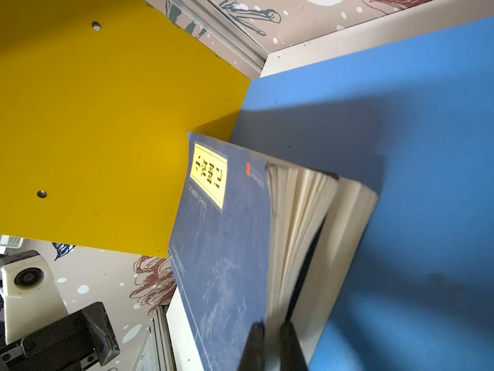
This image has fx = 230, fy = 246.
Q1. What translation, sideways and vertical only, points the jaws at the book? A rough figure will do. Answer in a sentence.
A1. The sideways and vertical offset from the gripper's axis to the book is 0cm right and 5cm up.

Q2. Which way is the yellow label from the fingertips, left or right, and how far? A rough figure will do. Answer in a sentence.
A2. The left/right gap between the gripper fingers and the yellow label measures 4cm left.

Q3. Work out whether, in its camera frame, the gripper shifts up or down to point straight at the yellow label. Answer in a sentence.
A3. Pointing the TCP at the yellow label means moving it in the image up.

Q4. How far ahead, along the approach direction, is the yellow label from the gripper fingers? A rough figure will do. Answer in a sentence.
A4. The fingertips would draw even with the yellow label after a forward move of 10cm.

